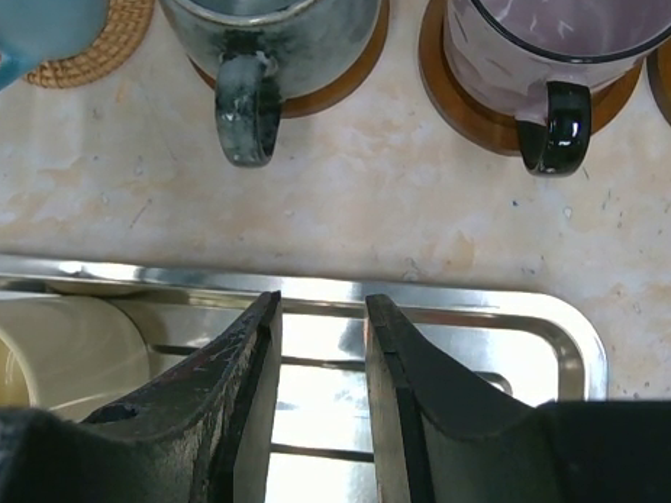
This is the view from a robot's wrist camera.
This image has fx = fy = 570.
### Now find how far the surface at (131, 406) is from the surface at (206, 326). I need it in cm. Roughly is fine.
Estimated: 22 cm.

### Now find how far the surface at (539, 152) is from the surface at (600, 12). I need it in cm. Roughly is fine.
Estimated: 11 cm.

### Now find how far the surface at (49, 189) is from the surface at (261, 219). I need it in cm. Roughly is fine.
Estimated: 12 cm.

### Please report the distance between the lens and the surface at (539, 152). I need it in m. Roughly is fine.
0.21 m from the camera.

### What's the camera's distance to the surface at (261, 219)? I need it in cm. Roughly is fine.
Estimated at 29 cm.

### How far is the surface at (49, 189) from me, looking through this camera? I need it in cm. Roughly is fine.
Its depth is about 30 cm.

